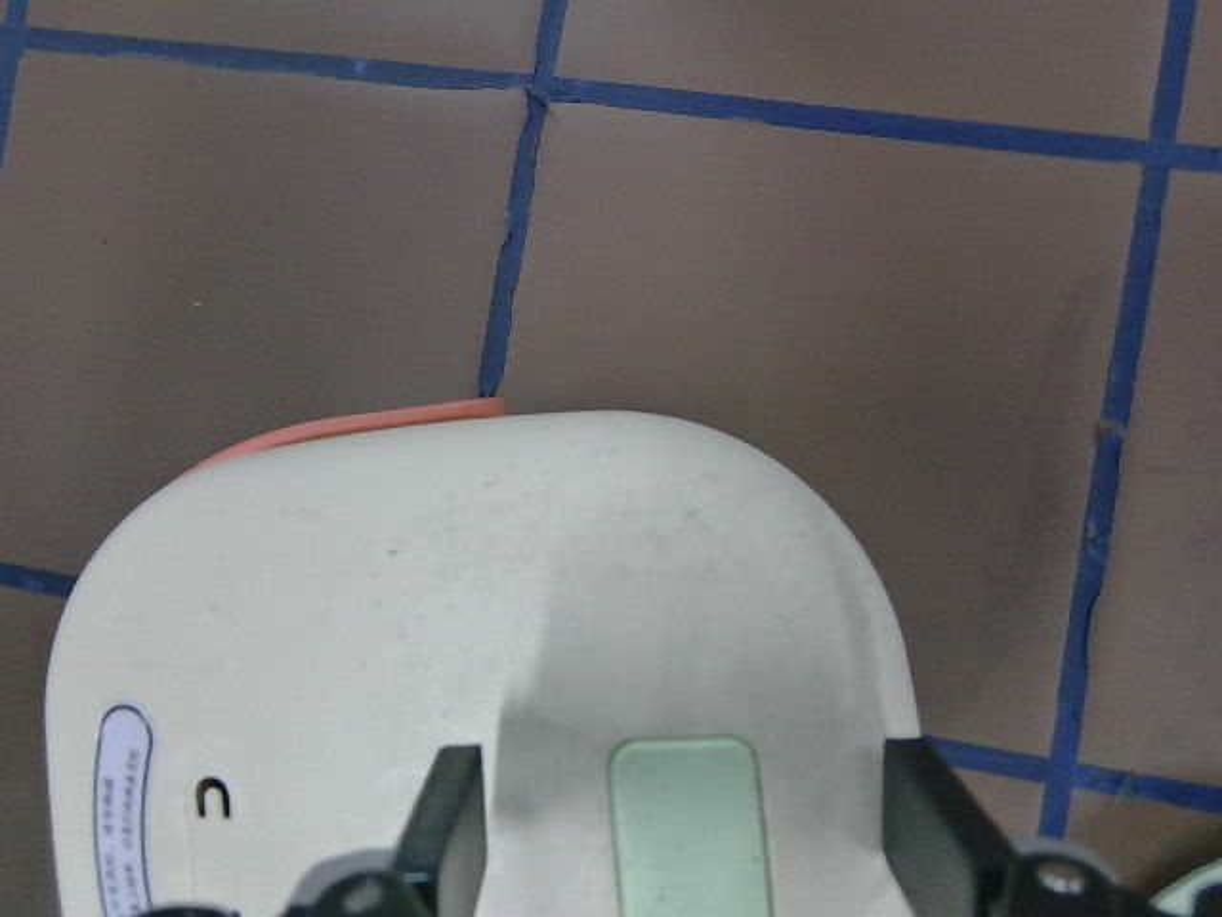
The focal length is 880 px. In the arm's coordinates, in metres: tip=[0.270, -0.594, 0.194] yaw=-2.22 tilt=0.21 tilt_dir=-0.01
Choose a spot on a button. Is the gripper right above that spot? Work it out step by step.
Button: pixel (688, 822)
Spot straight below the gripper: (685, 770)
Error right in the picture ~ 0.001 m
Error up in the picture ~ -0.010 m
Picture right, in the arm's axes = (cos(yaw), sin(yaw)) = (cos(-2.22), sin(-2.22)) = (-0.605, -0.797)
Picture up, in the arm's axes = (-sin(yaw), cos(yaw)) = (0.797, -0.605)
Move = error right * picture right + error up * picture up = 0.001 * (-0.605, -0.797) + (-0.010) * (0.797, -0.605) = (-0.009, 0.005) m
Target = tip + move = (0.270, -0.594) + (-0.009, 0.005) = (0.261, -0.589) m
Length of the move = sqrt((-0.009)**2 + 0.005**2) = 0.010 m
Lined up (within 0.02 m)? 0.010 < 0.02, so yes
